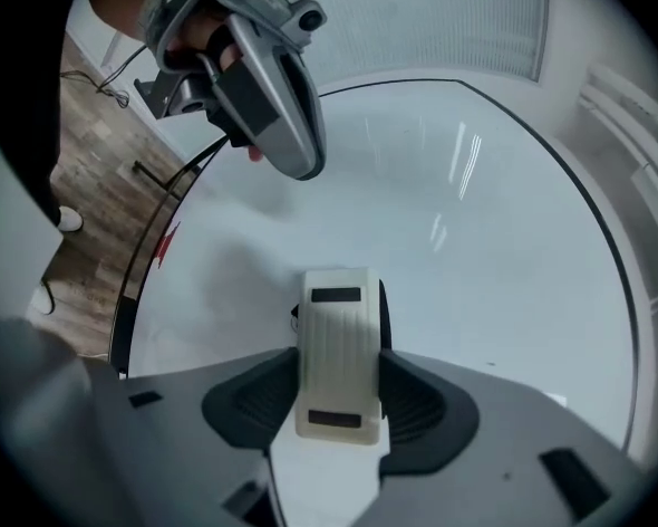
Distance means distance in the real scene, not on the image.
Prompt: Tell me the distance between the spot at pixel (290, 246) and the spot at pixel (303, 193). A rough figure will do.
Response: 77 mm

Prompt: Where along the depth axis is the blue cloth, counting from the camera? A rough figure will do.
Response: I can't see the blue cloth here.

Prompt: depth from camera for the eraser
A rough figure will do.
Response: 90 mm

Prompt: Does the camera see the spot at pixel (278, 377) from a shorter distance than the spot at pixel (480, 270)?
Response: Yes

